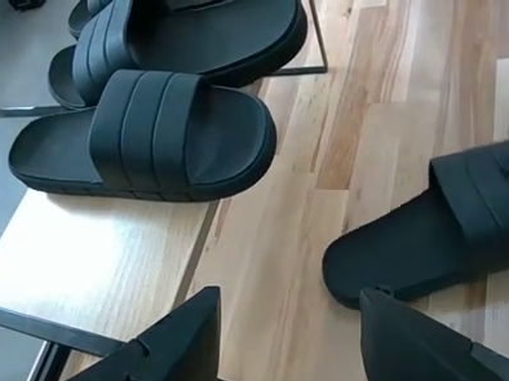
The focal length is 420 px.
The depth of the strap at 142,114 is 29cm.
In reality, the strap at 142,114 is 7cm wide.
